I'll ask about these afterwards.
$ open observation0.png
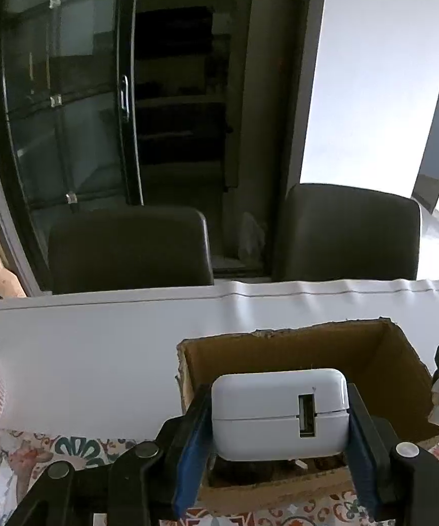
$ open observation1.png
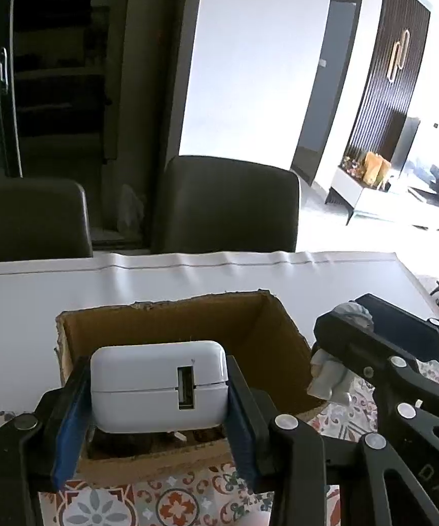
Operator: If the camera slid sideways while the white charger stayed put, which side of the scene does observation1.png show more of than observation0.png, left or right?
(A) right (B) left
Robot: A
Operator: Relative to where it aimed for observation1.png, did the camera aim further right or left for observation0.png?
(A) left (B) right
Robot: A
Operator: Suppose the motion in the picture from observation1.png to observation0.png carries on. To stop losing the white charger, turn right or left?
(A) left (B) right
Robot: B
